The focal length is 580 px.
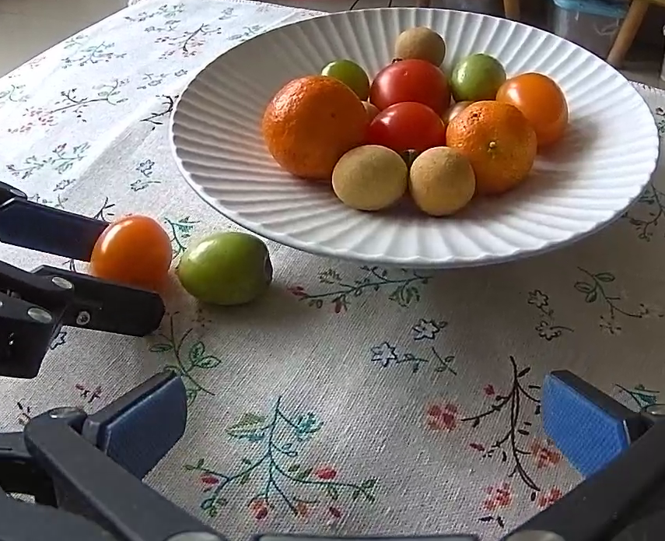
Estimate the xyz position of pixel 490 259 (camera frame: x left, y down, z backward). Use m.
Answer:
(-0.045, -0.003, -0.161)

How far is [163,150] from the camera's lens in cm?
28.4

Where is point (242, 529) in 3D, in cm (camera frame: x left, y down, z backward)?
(2.6, 7.4, -15.2)

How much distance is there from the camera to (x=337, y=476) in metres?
0.163

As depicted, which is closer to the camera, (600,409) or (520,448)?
(600,409)

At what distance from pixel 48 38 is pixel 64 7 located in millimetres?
233

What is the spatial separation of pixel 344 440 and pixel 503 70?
0.185 m

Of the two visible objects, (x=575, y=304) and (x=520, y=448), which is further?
(x=575, y=304)

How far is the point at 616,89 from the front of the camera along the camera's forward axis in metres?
0.236

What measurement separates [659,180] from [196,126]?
0.223m

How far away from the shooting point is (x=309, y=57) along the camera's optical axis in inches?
11.42

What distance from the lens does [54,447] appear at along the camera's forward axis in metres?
0.076

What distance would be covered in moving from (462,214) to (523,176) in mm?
31

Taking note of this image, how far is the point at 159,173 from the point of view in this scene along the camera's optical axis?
0.273 m

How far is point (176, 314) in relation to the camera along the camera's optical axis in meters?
0.210

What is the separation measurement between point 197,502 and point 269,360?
0.180 feet

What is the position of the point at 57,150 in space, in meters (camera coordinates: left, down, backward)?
(0.155, -0.065, -0.294)

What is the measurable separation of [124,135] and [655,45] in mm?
1121

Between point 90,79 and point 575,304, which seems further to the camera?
point 90,79

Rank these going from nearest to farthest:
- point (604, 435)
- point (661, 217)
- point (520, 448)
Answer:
1. point (604, 435)
2. point (520, 448)
3. point (661, 217)

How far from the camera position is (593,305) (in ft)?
0.676

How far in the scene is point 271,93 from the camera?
27.0 centimetres

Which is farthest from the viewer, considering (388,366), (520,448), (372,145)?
(372,145)
